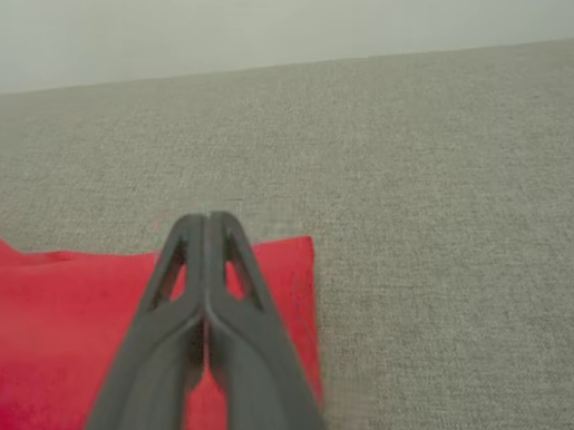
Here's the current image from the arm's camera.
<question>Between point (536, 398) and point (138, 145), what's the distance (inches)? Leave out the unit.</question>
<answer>9.4</answer>
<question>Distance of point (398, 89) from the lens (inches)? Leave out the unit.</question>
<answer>13.7</answer>
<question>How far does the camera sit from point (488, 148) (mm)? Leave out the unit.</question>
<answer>281</answer>
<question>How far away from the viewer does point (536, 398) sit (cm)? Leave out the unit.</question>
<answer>17.7</answer>
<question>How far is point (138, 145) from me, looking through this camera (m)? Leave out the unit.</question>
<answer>0.318</answer>
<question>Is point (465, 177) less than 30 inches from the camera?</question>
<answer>Yes</answer>
